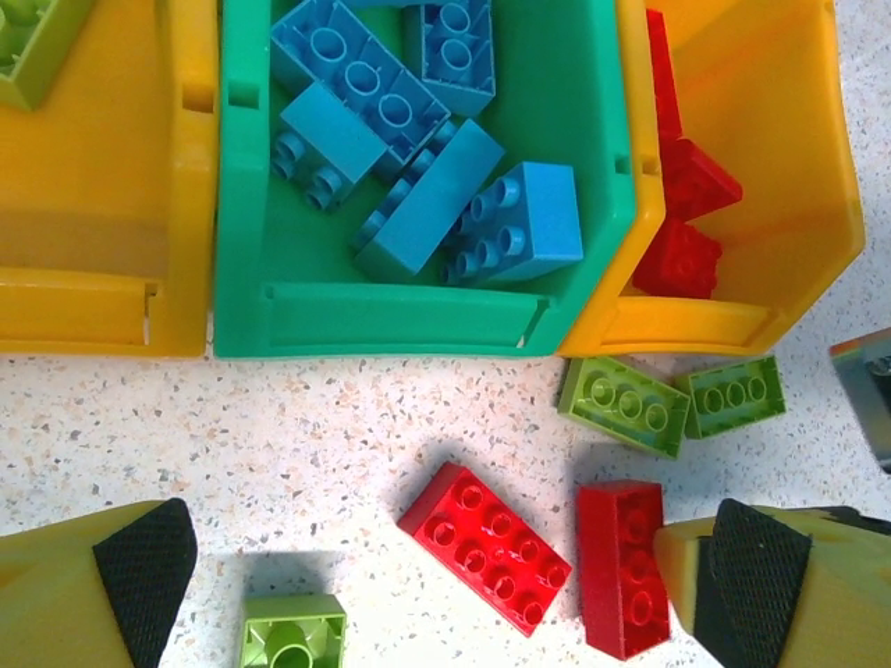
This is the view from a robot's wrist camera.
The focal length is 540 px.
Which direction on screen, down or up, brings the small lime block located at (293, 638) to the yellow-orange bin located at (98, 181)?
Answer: up
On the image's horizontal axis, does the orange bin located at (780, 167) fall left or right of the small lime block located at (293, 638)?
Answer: right
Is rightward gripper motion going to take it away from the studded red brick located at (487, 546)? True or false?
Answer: False
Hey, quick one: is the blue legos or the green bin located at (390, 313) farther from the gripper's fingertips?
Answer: blue legos
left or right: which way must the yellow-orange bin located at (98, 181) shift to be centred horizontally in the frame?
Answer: right
